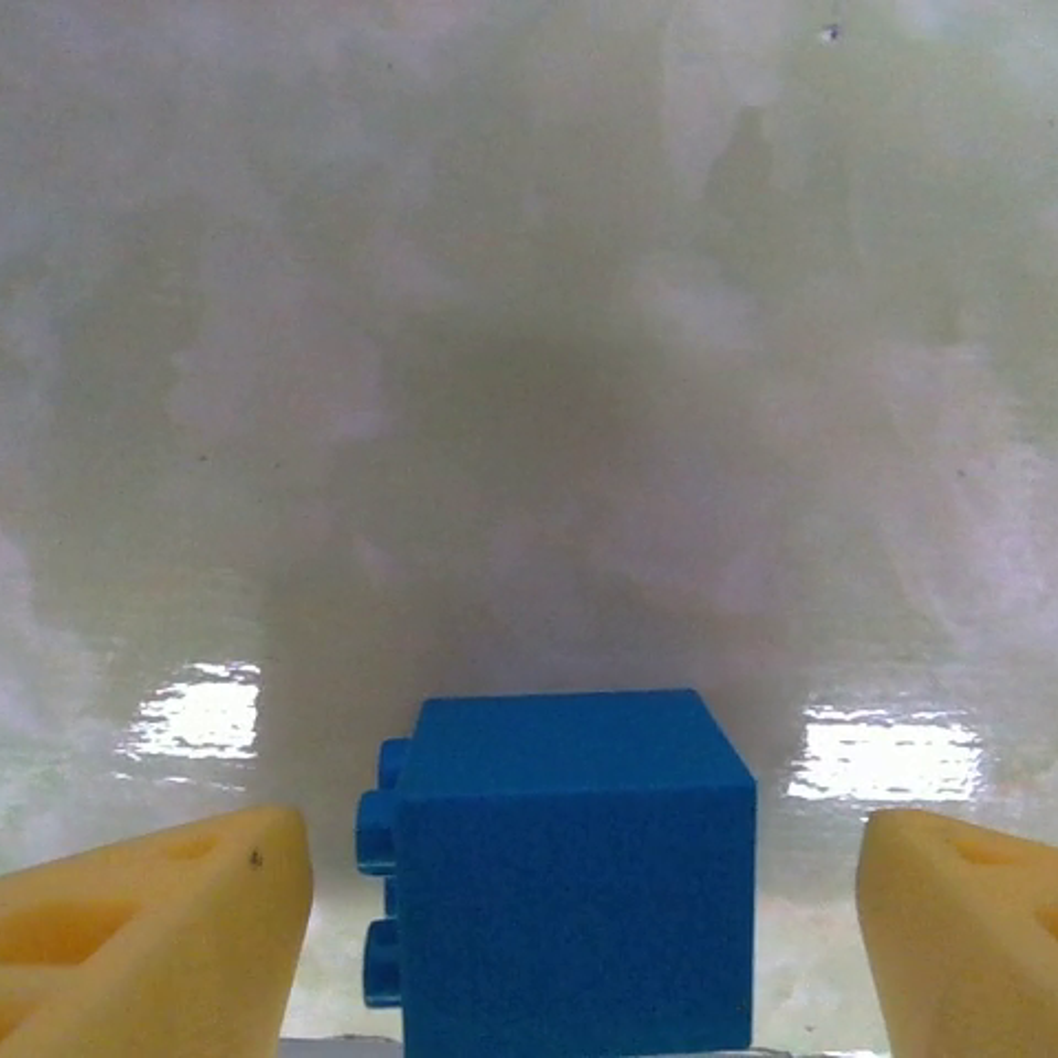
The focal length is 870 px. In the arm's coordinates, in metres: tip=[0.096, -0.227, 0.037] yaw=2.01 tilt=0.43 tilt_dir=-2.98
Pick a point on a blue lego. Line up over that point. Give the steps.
Blue lego: at (556, 843)
Spot straight below the gripper: (583, 799)
Gap right in the image ≈ -0.004 m
Gap up in the image ≈ -0.003 m
Image right, in the arm's axes = (cos(yaw), sin(yaw)) = (cos(2.01), sin(2.01)) = (-0.425, 0.905)
Image up, in the arm's axes = (-sin(yaw), cos(yaw)) = (-0.905, -0.425)
Move = gap right · image right + gap up · image up = -0.004 · (-0.425, 0.905) + (-0.003) · (-0.905, -0.425) = (0.004, -0.002) m
Target = tip + move = (0.096, -0.227) + (0.004, -0.002) = (0.100, -0.229) m
Length of the move = √(0.004² + (-0.002)²) = 0.004 m
Lined up to begin with (within 0.02 m)? 0.004 < 0.02, so yes
